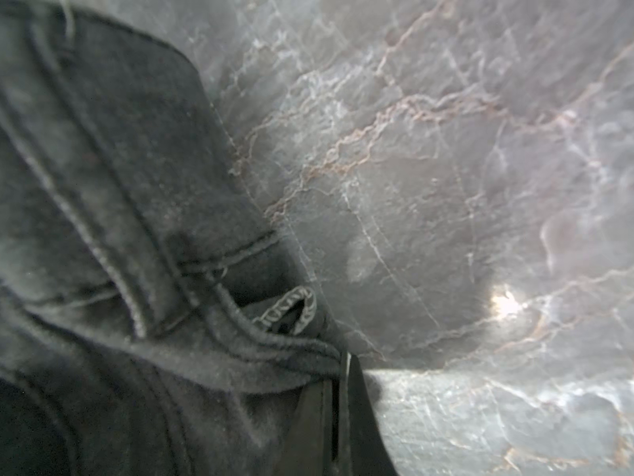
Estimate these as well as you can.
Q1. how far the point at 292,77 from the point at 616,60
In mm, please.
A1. 73 mm

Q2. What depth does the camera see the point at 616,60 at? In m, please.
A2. 0.051 m

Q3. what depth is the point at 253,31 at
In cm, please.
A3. 7.3 cm

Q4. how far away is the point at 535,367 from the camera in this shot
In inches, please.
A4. 3.0 in

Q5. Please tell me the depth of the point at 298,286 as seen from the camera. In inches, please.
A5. 3.7 in

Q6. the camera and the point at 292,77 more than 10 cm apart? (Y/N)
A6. N

